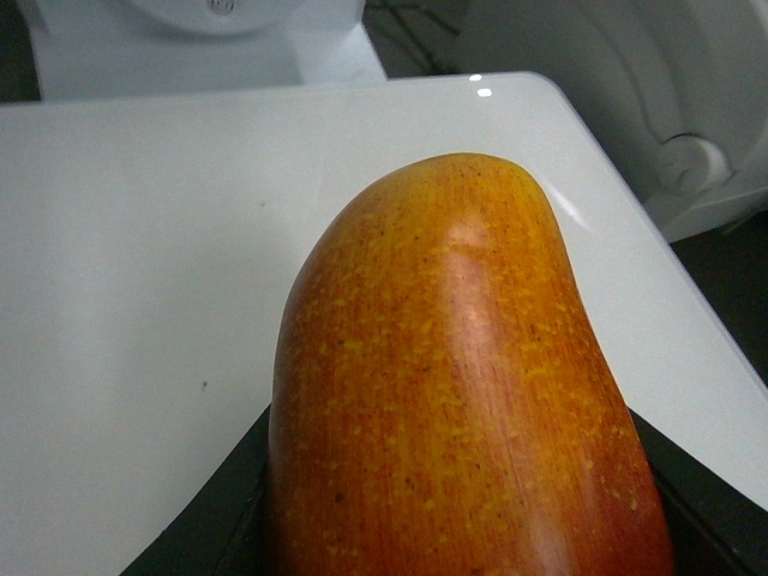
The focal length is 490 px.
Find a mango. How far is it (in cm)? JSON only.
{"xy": [456, 384], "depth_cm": 6.0}
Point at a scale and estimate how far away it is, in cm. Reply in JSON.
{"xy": [133, 264], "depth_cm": 16.8}
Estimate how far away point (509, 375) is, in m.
0.06
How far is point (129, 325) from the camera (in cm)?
15.8
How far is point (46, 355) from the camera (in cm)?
14.8
